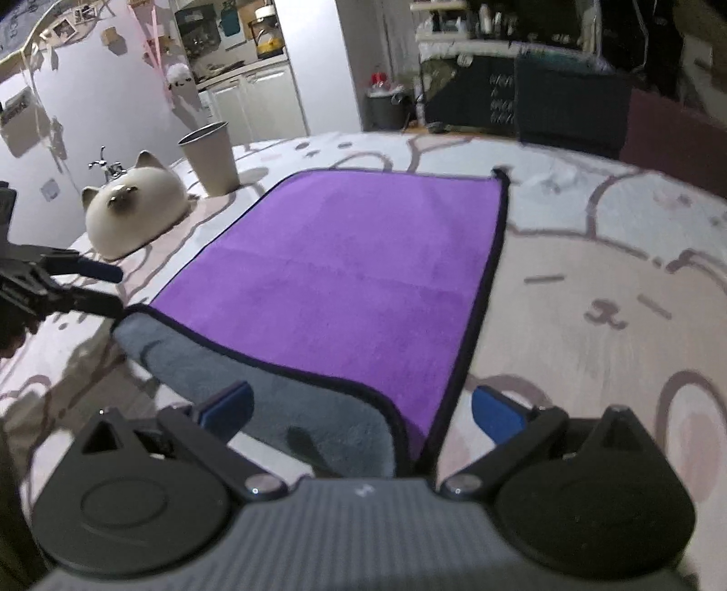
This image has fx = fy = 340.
| camera range to the cup at 211,157 | 41.5 cm |
| the spot at 287,148 distance to camera | 55.4 cm |
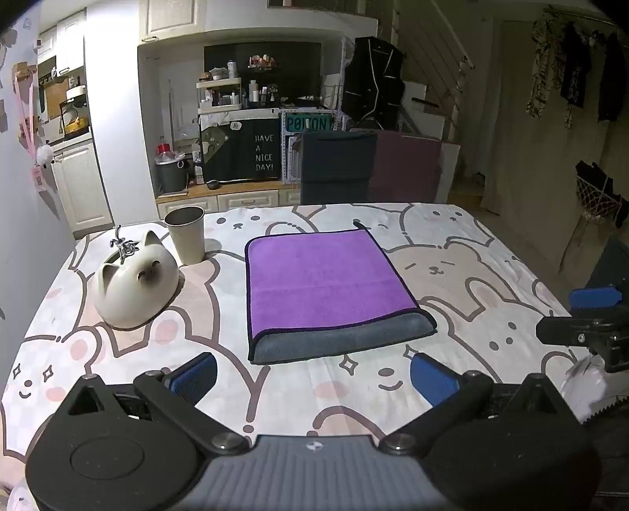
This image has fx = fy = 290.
| camera range to the cup at 185,234 | 52.4 cm |
| the table at 491,275 distance to camera | 59.8 cm |
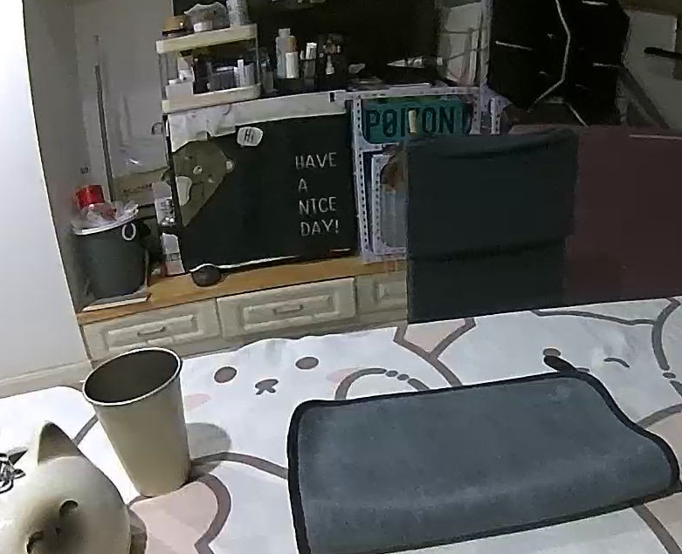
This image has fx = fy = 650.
| camera range to the cat-shaped ceramic bowl at 27,549 | 36.2 cm |
| the dark chair at 488,224 distance to camera | 134.9 cm |
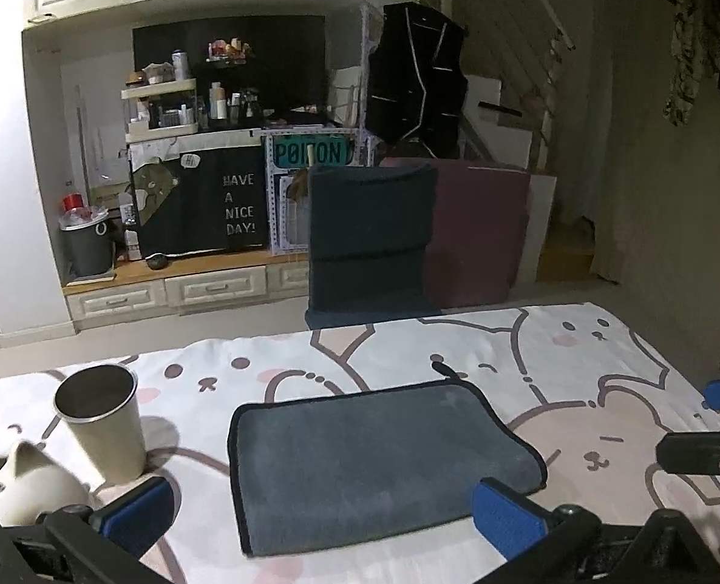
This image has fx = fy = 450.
| camera range to the cream cat-eared pot at 21,489 | 24.8 cm |
| the beige metal cup at 103,419 distance to camera | 32.8 cm |
